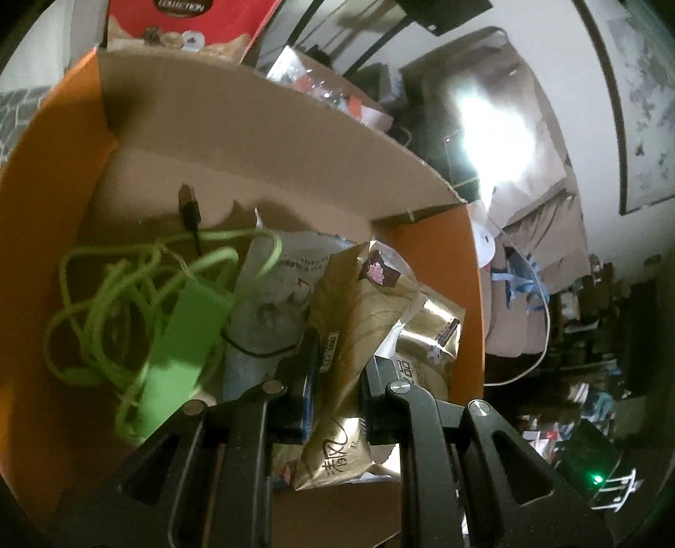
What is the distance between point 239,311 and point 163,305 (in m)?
0.06

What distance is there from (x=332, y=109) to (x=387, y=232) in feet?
0.51

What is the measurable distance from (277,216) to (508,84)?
796 millimetres

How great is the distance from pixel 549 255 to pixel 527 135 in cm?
83.4

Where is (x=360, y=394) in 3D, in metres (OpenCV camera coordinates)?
(0.009, 0.044, 0.087)

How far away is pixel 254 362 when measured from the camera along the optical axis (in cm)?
14.5

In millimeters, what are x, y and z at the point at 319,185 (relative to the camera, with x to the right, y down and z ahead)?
(-12, -70, 201)

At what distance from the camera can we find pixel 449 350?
14.5 cm

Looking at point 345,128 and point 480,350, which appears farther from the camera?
point 480,350

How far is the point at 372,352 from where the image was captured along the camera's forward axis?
0.10 metres

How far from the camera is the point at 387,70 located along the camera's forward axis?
66.4 centimetres

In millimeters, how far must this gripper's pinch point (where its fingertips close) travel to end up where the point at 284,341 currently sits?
42

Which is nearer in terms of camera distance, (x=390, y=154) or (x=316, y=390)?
(x=316, y=390)

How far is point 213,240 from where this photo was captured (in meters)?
0.16

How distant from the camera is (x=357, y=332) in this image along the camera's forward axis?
10.1cm

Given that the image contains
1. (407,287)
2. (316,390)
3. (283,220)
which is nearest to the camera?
(316,390)

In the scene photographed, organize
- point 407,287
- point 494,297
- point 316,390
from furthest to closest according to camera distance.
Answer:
point 494,297, point 407,287, point 316,390

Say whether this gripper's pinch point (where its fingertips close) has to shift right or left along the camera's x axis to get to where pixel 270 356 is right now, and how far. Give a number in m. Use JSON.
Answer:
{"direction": "left", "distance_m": 0.039}

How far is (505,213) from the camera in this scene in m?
0.83

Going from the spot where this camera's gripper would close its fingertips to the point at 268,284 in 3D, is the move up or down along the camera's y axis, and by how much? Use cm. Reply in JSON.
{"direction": "up", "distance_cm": 2.7}

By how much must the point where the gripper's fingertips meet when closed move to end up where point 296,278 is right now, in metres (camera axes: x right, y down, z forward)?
(-0.025, -0.031, 0.039)

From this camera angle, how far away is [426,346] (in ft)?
0.45

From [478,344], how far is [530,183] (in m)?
0.89

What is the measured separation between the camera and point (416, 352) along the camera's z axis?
134 mm

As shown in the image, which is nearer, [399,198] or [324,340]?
[324,340]

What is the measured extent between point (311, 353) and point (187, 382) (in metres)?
0.06

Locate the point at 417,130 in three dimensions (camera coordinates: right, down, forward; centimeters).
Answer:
(20.7, -35.4, 56.1)
